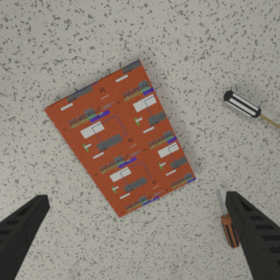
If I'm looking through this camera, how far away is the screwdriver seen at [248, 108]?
35.2 centimeters.
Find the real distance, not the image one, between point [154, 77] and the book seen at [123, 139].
9.3 centimeters.
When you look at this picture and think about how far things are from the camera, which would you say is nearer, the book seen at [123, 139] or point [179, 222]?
The book seen at [123, 139].
